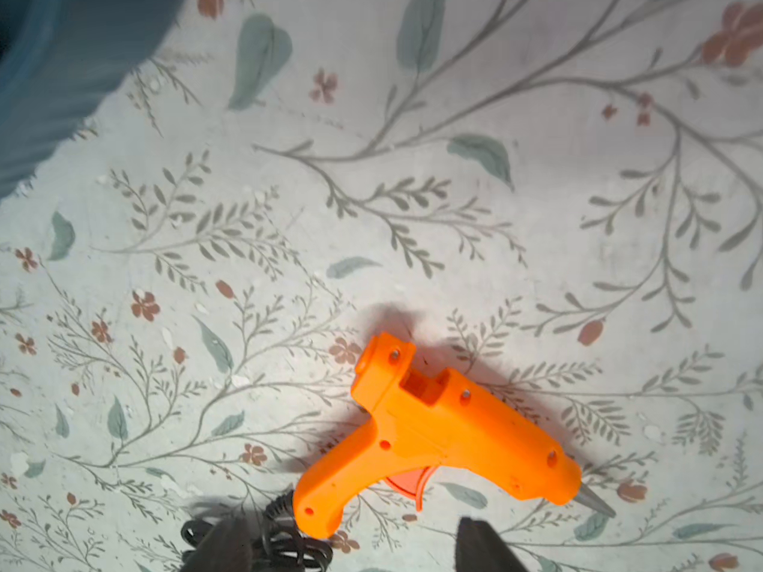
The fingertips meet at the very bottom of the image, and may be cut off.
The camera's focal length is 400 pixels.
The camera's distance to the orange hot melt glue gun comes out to 17 centimetres.
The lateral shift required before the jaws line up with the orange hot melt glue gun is 4 centimetres to the right.
